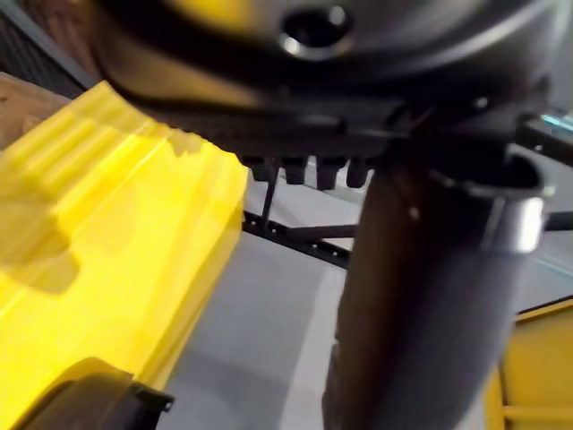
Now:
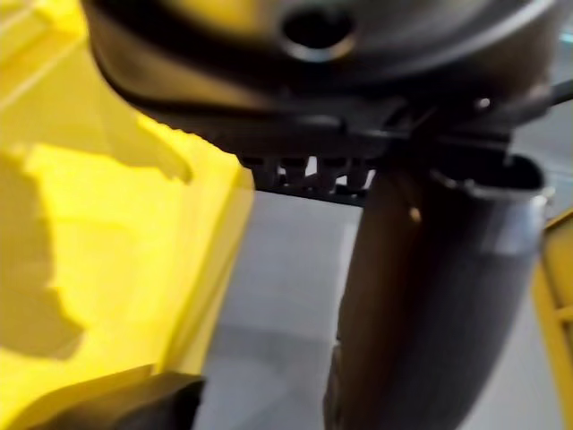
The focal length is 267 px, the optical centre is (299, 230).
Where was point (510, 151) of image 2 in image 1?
on the gripper
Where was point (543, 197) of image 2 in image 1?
on the gripper
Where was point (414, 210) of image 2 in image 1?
on the gripper
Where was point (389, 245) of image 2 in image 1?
on the gripper
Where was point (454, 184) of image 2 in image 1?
on the gripper
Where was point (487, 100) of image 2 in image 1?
on the gripper
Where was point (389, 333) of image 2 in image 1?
on the gripper
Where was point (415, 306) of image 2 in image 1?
on the gripper
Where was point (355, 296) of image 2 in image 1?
on the gripper
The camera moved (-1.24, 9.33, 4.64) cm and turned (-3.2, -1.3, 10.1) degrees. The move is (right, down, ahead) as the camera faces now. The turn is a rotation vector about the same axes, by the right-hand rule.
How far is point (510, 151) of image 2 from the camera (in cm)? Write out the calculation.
Match in image 1: it moves with the camera, so can't triangulate
Depth ≈ 5.1 cm
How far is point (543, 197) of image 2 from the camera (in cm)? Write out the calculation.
Match in image 1: it moves with the camera, so can't triangulate
Depth ≈ 3.9 cm
